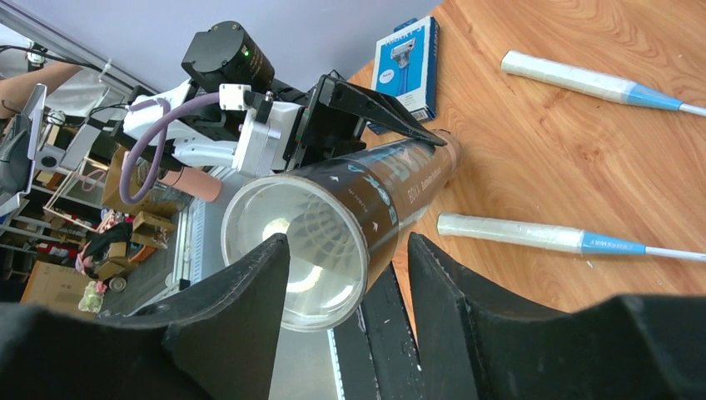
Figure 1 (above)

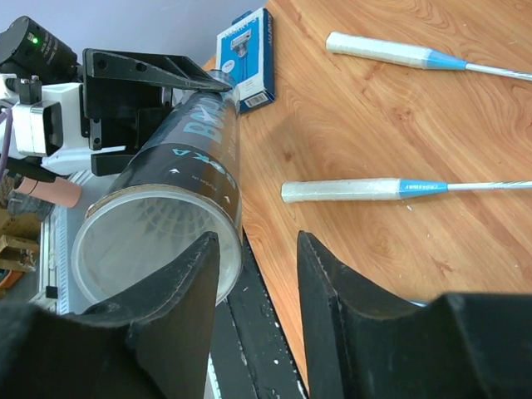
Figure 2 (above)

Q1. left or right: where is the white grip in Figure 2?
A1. right

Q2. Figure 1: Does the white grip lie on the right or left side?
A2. right

